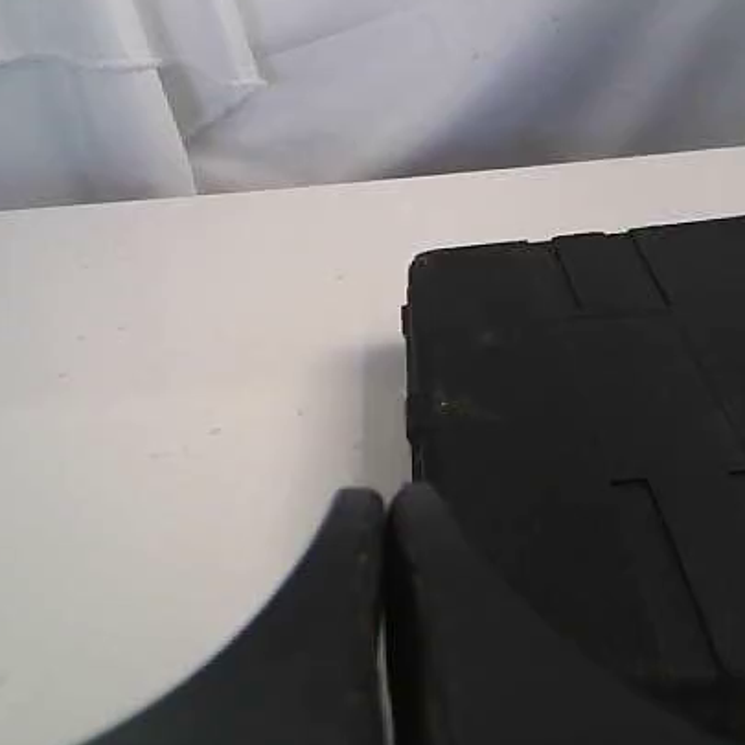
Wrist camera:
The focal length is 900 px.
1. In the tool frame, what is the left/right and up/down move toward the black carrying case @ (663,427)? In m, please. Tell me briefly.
Go 0.10m to the right and 0.07m down.
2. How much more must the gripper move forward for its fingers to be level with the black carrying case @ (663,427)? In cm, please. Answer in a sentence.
For the fingertips to be even with the black carrying case @ (663,427), the arm must advance 19cm.
